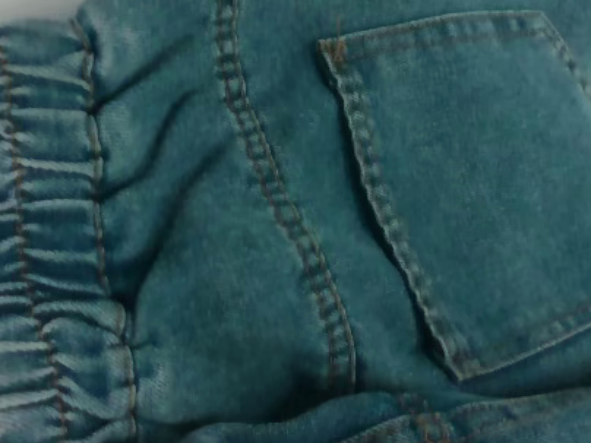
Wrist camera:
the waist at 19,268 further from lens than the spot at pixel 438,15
No.

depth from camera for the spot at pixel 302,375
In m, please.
Around 0.228 meters.

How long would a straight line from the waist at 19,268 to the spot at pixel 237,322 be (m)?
Around 0.054 meters.

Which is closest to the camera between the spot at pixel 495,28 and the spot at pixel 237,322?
The spot at pixel 237,322.

